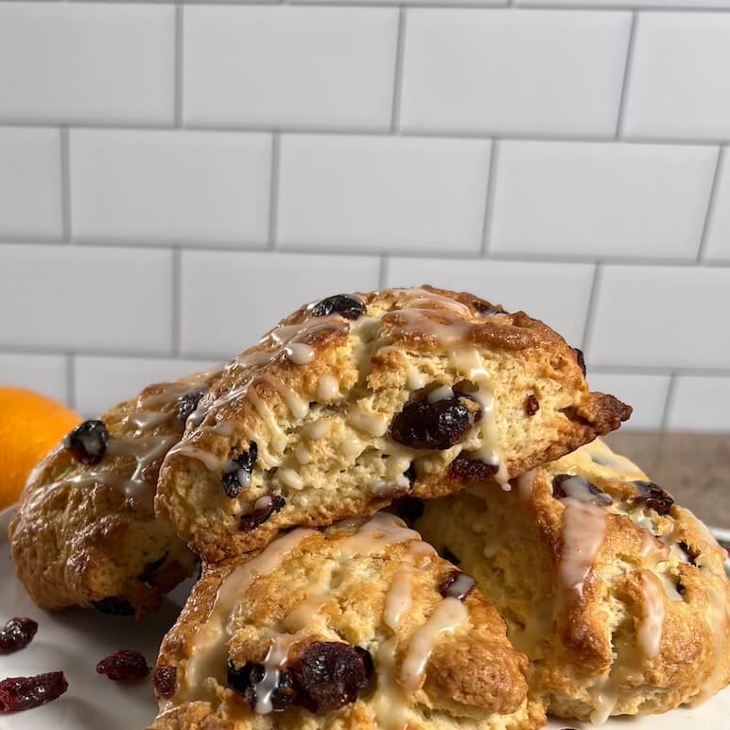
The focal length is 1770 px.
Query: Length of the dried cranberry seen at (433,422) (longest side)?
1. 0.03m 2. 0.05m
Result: 1. 0.03m
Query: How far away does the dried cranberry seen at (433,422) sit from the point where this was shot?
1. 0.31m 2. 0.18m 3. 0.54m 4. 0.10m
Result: 3. 0.54m
